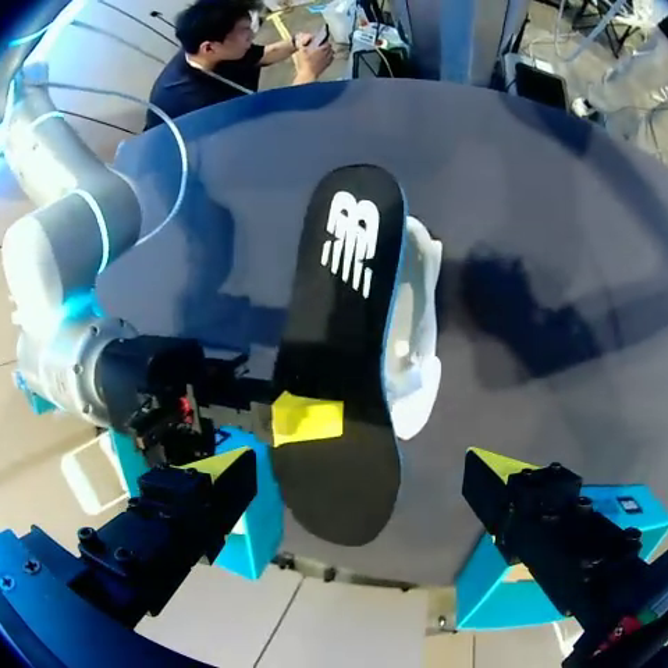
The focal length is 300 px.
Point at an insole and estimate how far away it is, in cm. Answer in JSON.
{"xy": [338, 483], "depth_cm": 17.4}
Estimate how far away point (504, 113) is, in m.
0.318
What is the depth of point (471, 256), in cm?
37.6
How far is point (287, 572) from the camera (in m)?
1.503
